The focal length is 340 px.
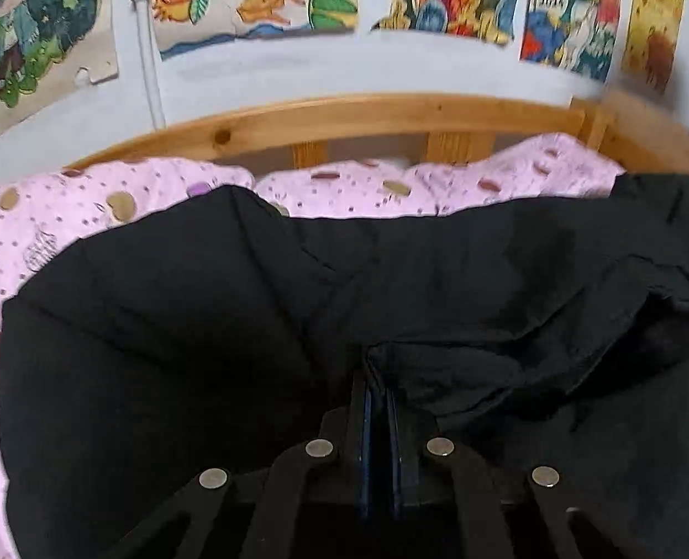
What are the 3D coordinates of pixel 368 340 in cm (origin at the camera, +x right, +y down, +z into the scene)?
(1.0, 2.5, 13.5)

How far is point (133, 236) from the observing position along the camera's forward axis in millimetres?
142

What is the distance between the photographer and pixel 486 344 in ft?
0.43

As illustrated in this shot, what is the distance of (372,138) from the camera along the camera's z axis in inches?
16.43

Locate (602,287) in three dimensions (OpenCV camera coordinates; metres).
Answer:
(0.116, 0.003, 0.121)

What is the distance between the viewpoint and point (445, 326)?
0.445 feet

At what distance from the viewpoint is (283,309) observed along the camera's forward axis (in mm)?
140

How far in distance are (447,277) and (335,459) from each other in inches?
3.90

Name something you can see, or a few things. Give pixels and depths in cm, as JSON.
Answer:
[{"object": "black coat", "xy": [171, 353], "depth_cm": 12.6}]

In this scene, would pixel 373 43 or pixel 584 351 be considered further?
pixel 373 43

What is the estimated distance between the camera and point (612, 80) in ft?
1.44

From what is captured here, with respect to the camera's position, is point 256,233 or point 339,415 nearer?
point 339,415

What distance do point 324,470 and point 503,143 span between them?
1.701 feet

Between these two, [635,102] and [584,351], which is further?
[635,102]

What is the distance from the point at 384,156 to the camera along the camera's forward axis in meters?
0.45

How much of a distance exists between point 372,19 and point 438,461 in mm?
466

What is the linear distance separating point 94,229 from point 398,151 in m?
0.39

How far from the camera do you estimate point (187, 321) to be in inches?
5.06
